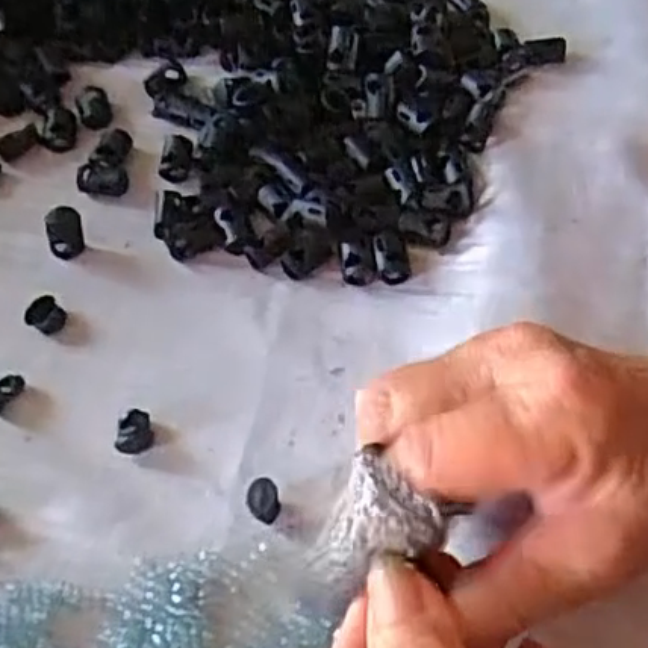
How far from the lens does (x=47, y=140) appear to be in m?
0.398

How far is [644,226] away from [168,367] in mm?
192

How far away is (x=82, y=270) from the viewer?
1.190ft

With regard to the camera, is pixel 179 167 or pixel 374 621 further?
pixel 179 167

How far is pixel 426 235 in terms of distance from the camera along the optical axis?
0.349m

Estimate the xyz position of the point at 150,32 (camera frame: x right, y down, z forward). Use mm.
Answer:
(-84, -141, 410)

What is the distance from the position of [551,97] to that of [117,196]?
0.194 meters

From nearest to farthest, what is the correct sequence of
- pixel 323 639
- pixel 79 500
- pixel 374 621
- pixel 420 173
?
pixel 374 621
pixel 323 639
pixel 79 500
pixel 420 173

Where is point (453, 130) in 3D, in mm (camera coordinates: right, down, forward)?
(55, -82, 358)

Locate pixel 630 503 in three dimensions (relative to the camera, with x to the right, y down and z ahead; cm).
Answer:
(8.1, 4.6, 23.1)

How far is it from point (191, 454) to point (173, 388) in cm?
2.7

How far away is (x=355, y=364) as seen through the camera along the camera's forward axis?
12.82 inches

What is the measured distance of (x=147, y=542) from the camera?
30.1 centimetres

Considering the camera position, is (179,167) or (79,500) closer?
(79,500)

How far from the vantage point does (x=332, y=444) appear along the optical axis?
12.24 inches

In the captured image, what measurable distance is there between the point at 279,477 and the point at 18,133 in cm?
20.7

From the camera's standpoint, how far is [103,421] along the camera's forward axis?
0.326 m

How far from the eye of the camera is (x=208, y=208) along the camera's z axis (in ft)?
1.191

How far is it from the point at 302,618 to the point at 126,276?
152 mm

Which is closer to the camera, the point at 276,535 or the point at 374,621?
the point at 374,621

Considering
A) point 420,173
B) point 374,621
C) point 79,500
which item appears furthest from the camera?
point 420,173

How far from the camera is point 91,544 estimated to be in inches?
11.92
